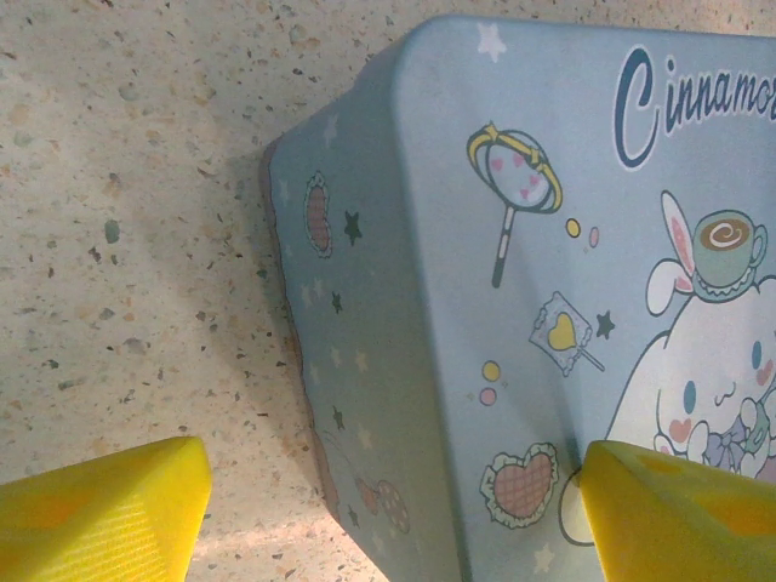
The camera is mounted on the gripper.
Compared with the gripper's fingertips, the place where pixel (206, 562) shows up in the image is lower.
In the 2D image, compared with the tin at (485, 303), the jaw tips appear lower.
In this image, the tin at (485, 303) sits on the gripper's right.
